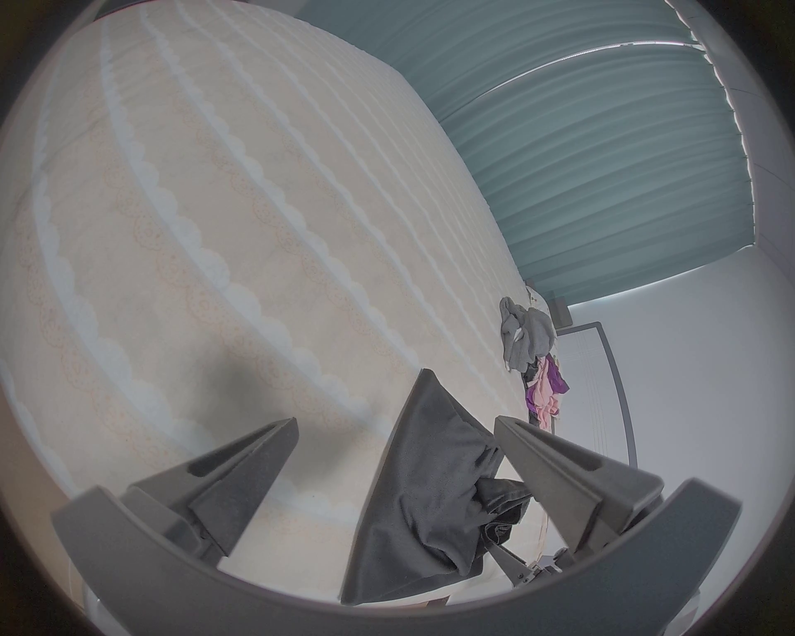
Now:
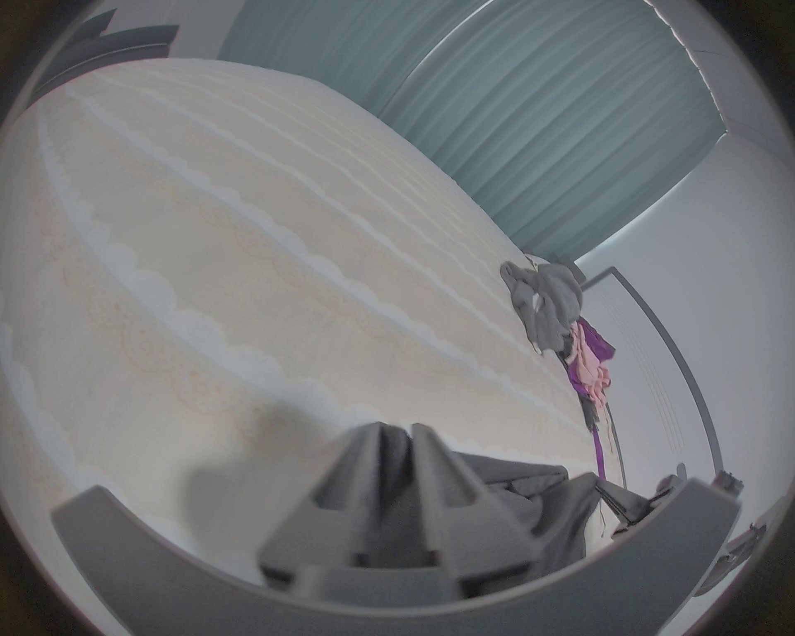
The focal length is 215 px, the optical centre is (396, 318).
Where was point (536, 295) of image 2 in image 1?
[519, 329]
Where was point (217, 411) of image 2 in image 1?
[385, 353]
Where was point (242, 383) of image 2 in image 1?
[392, 343]
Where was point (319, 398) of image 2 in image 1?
[414, 356]
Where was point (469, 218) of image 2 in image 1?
[491, 250]
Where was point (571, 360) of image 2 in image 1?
[531, 384]
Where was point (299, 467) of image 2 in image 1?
[406, 381]
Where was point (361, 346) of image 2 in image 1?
[428, 338]
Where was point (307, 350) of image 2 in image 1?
[411, 334]
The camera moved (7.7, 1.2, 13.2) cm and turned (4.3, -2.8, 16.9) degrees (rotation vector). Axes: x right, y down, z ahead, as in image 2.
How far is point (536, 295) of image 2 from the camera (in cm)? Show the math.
Match in image 1: (519, 329)
Lens distortion: too large to triangulate
Depth ≈ 36.4 cm
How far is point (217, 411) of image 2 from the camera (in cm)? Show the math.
Match in image 1: (385, 353)
Lens distortion: too large to triangulate
Depth ≈ 6.2 cm
